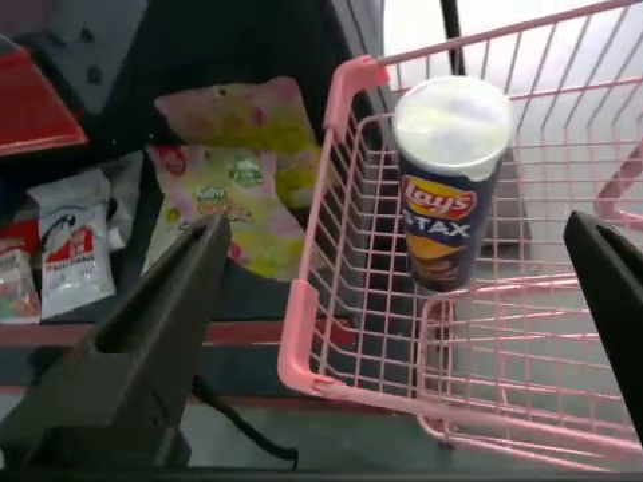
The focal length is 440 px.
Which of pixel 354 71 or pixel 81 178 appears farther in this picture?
pixel 81 178

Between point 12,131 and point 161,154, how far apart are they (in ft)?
0.942

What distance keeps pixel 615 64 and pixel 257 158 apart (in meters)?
1.263

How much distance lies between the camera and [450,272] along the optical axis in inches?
14.54

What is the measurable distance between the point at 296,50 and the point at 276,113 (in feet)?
0.245

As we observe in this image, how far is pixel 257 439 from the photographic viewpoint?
0.981m

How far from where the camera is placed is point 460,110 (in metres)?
0.248

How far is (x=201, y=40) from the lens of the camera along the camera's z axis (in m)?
0.459

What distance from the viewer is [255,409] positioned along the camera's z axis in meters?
1.035

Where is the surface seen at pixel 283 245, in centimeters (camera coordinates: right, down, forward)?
(-4.4, 0.6, 51.7)

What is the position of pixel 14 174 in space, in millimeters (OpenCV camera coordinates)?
(-572, -124, 873)

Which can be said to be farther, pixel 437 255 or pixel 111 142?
pixel 111 142

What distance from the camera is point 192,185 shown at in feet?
1.634

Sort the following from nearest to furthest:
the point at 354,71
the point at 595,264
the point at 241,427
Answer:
the point at 595,264 → the point at 354,71 → the point at 241,427

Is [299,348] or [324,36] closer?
[299,348]

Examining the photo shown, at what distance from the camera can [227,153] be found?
45.4cm

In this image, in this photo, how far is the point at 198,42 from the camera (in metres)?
0.462

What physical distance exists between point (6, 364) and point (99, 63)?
1.345 meters

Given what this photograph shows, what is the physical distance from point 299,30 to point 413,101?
0.218 meters

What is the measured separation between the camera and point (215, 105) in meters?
0.503

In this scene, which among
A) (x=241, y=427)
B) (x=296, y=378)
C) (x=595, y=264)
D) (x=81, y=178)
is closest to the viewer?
(x=595, y=264)

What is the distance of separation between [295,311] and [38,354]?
1.158 metres

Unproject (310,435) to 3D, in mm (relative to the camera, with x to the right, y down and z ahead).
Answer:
(-24, 429, 970)
